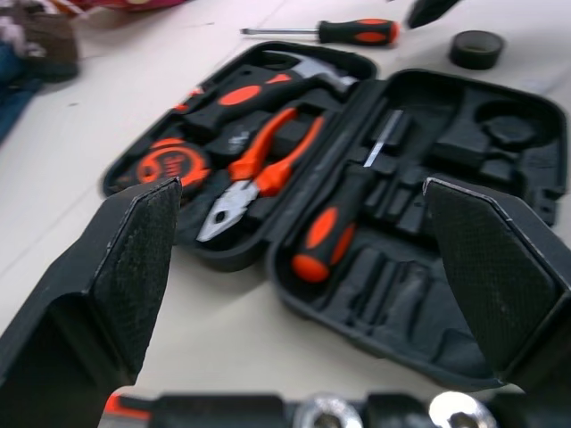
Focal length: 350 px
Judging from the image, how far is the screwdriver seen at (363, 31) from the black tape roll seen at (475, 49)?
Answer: Straight line: 116 millimeters.
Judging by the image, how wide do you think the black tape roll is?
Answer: Around 48 millimeters, I'd say.
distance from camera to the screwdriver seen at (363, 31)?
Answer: It's roughly 385 millimeters from the lens.
